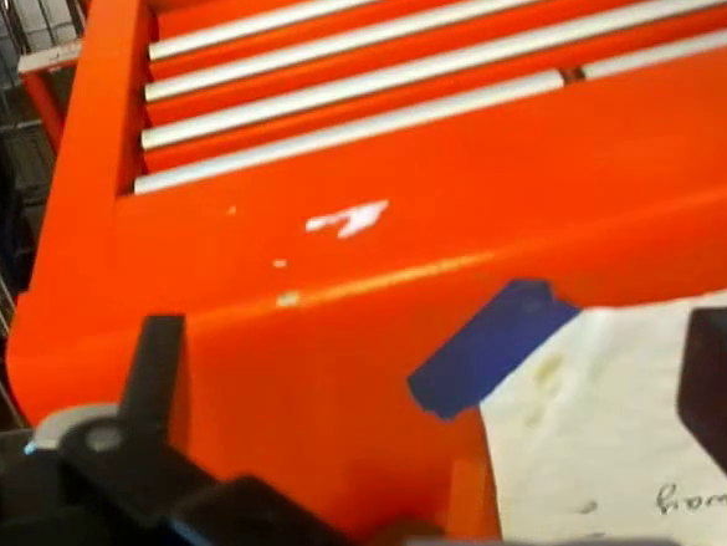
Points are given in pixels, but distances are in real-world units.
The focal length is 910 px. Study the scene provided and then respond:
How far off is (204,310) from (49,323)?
0.182 ft

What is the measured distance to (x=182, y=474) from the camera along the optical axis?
0.098 metres

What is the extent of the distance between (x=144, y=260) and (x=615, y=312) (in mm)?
158

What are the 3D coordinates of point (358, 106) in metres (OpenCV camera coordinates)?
(-0.003, -0.073, 0.400)

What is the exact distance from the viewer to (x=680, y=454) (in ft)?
1.132

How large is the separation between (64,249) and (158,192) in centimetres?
4.2

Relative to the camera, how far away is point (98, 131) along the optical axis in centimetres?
38.6

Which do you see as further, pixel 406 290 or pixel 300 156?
pixel 300 156

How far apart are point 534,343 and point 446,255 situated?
44mm

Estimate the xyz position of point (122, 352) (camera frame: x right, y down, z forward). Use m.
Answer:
(-0.078, 0.026, 0.291)

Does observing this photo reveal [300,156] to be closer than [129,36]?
Yes

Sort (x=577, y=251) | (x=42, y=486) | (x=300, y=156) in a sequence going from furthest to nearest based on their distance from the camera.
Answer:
(x=300, y=156) → (x=577, y=251) → (x=42, y=486)

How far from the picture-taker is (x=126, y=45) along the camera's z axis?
44.3 cm

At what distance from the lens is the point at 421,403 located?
31.7cm

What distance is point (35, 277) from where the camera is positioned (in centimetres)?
32.0

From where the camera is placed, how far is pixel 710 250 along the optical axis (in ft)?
0.952

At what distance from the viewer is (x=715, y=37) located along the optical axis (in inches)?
15.13

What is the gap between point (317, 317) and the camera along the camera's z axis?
29.2 centimetres

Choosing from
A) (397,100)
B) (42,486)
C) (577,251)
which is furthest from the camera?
(397,100)

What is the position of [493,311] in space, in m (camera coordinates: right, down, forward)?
(0.041, 0.012, 0.296)

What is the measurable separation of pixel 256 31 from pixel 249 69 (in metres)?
0.042

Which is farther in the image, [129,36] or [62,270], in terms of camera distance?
[129,36]
